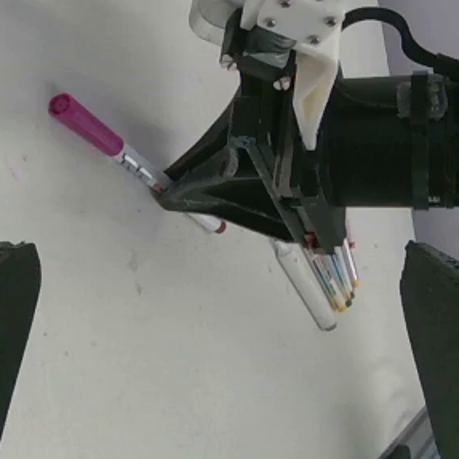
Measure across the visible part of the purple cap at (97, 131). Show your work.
Real span ≈ 4.3 cm
Endpoints: (51, 99), (122, 149)
Span in pixels = √((122 − 51)² + (149 − 99)²) = 87 px
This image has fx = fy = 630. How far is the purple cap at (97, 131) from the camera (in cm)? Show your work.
Depth = focal length × real span / span in pixels = 630 × 4.3 / 87 = 31.1 cm
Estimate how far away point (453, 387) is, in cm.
11.4
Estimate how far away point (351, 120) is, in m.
0.248
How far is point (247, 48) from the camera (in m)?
0.195
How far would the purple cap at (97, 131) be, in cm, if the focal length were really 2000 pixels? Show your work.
Depth = focal length × real span / span in pixels = 2000 × 4.3 / 87 = 98.9 cm
